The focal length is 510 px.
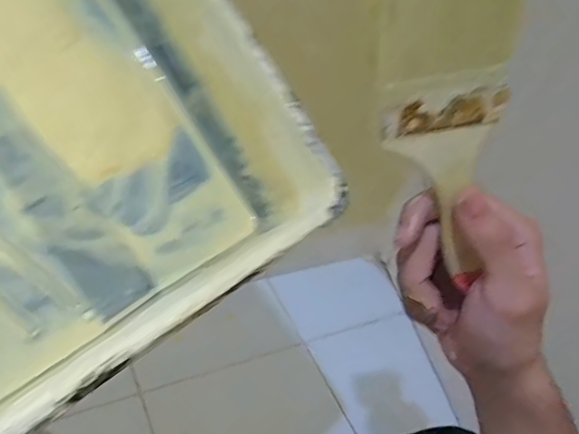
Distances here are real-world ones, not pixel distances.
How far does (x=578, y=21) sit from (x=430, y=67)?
0.07m

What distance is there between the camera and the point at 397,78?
0.22m

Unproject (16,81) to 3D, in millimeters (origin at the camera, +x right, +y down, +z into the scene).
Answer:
(-137, -68, 259)

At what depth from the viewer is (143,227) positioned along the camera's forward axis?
10.71 inches

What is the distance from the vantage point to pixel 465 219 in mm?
244

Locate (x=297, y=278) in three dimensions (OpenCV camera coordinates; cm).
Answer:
(1.5, 12.1, 97.9)

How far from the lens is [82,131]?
0.27 metres

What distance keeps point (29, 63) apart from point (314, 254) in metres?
0.74

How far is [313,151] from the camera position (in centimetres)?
26.1

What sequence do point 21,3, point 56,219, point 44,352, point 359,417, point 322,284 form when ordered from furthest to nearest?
1. point 322,284
2. point 359,417
3. point 21,3
4. point 56,219
5. point 44,352

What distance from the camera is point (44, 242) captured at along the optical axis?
226 mm

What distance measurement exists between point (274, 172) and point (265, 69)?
2.15 inches

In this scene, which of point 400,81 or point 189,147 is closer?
point 400,81

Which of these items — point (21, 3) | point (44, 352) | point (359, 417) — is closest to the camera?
point (44, 352)

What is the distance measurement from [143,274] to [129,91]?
11.0 centimetres

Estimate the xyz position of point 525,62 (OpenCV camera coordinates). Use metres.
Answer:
(0.124, -0.081, 0.276)

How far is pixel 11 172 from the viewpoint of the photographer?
236mm

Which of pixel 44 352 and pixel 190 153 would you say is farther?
pixel 190 153

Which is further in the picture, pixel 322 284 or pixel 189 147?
pixel 322 284

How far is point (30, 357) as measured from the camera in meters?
0.21

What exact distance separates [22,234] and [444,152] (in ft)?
0.63

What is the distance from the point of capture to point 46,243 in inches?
8.93

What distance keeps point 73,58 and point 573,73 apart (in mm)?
258
